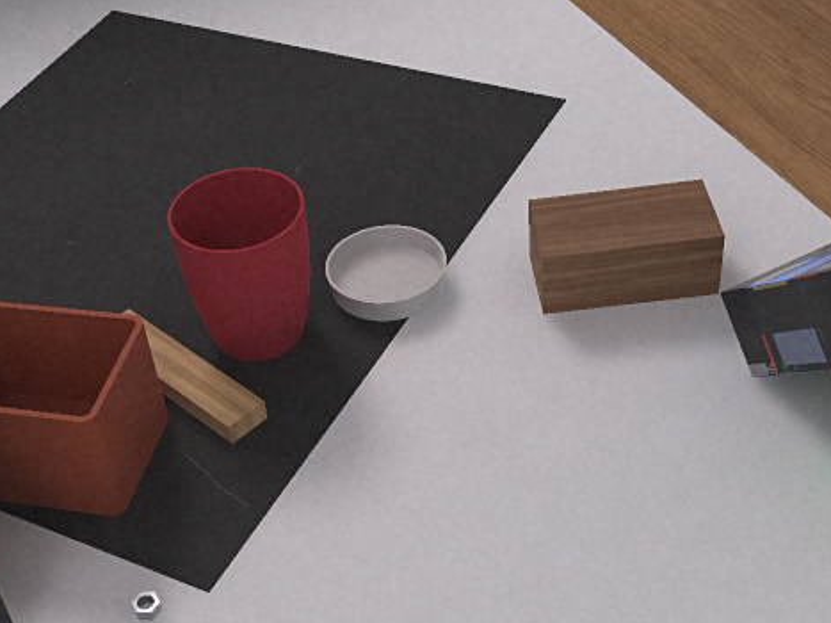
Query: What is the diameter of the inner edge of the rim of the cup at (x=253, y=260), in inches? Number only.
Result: 2
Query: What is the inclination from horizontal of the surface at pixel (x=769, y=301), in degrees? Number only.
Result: 90
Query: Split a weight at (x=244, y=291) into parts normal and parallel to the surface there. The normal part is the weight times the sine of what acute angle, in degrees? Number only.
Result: 3
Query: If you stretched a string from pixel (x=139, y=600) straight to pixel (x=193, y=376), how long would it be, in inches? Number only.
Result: 5
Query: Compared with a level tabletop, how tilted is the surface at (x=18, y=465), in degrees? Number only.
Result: 90
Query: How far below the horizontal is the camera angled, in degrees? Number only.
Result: 41
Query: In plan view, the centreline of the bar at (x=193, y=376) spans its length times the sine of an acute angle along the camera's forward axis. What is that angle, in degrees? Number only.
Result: 44
